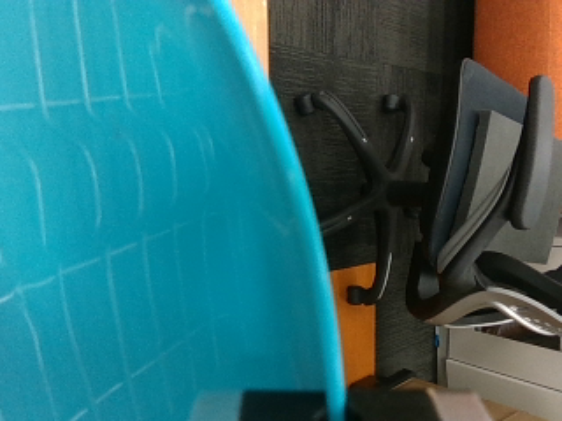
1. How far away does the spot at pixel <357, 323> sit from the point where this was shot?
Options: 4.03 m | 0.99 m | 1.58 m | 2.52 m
1.58 m
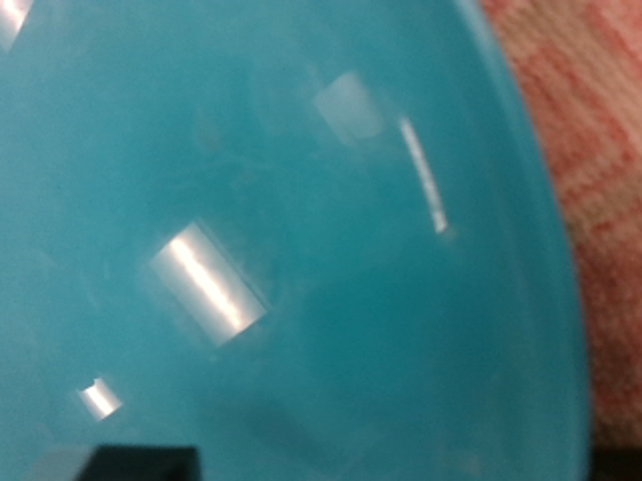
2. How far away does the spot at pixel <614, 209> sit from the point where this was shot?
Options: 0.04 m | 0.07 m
0.07 m
